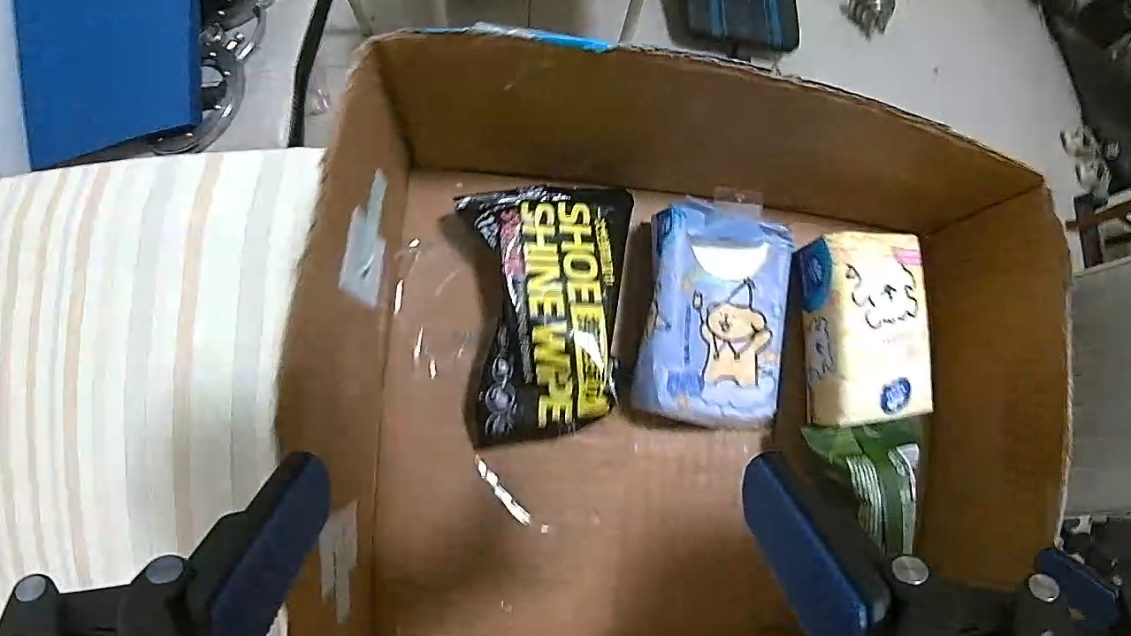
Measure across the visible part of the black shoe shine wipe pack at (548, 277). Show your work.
Actual size ≈ 11.0 cm
Edges: (543, 185), (558, 436)
Size in the image = √((558 - 543)² + (436 - 185)²) = 251 px
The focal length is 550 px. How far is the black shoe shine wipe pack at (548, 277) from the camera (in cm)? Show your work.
Depth = focal length × actual size / size in the image = 550 × 11.0 / 251 = 24.1 cm
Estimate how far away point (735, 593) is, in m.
0.237
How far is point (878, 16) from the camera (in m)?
1.019
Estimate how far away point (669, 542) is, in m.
0.242
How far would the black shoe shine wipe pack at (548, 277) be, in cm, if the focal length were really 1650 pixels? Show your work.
Depth = focal length × actual size / size in the image = 1650 × 11.0 / 251 = 72.3 cm
